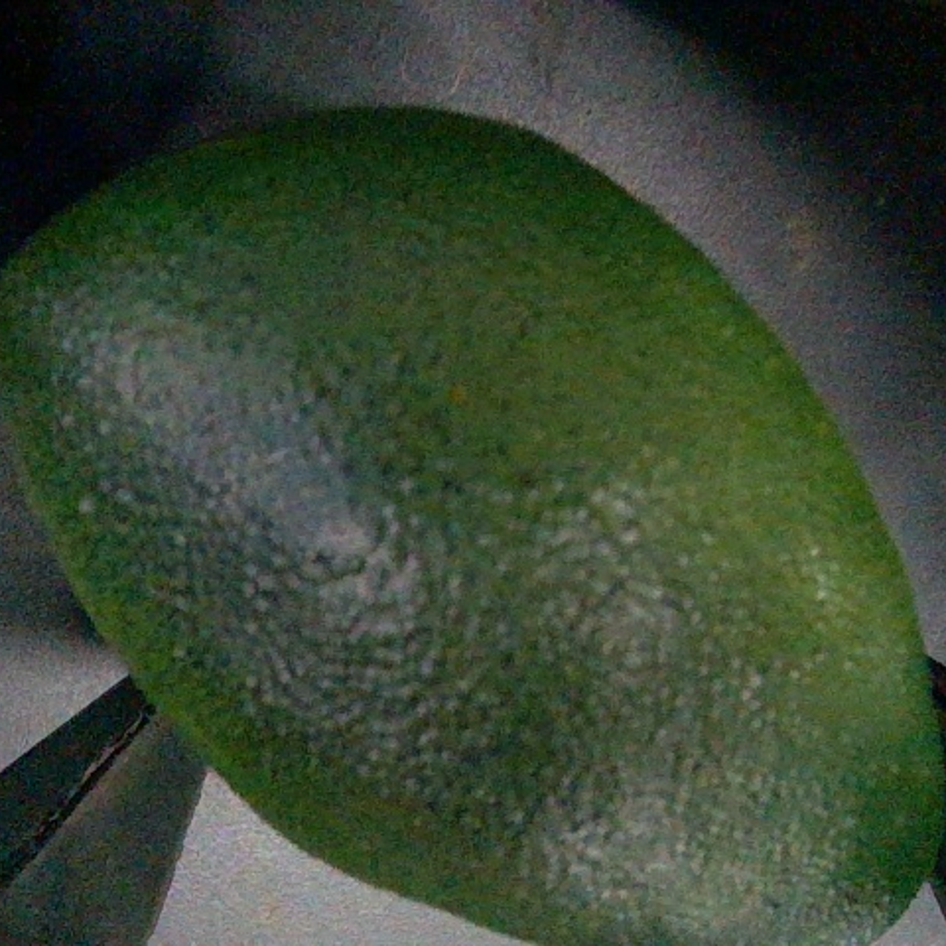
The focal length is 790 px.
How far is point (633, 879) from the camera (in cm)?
6.0
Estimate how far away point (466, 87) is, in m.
0.083
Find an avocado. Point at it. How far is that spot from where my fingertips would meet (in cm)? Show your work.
Where the fingertips would meet: at (537, 658), depth ≈ 10.0 cm
Avocado: at (475, 535), depth ≈ 5.4 cm
Forward = object depth − fingertip depth = 5.4 − 10.0 = -4.6 cm
Right of the fingertips ≈ -0.8 cm
Down from the fingertips ≈ -1.9 cm
Distance = √(forward² + right² + down²) = √((-4.6)² + (-0.8)² + (-1.9)²) = 5.0 cm
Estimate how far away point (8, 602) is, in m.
0.093
